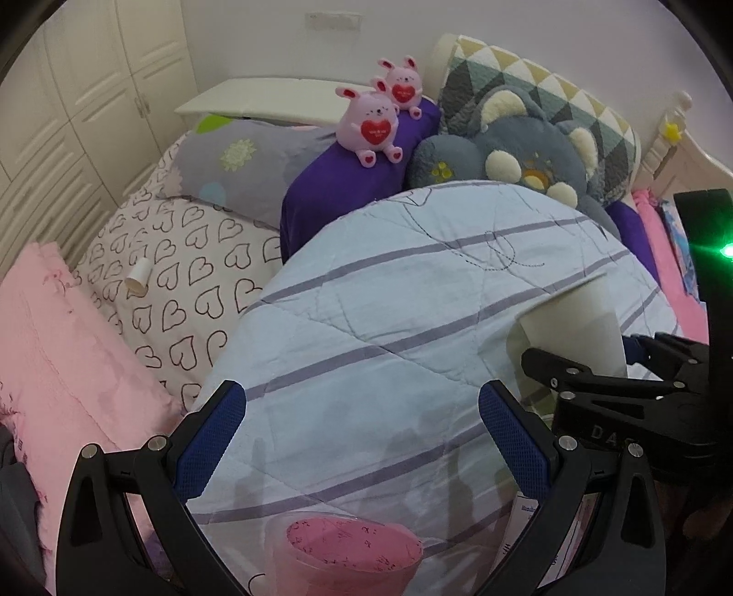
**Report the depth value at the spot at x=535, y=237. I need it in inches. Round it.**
about 9 in

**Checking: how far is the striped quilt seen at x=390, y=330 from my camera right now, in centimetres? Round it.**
about 17 cm

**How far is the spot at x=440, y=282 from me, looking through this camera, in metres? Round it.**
about 0.19 m

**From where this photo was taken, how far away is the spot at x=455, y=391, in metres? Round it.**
about 0.16 m

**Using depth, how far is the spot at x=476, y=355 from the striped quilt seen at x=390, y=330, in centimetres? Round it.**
about 6 cm

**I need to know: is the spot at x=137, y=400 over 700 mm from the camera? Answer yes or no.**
no

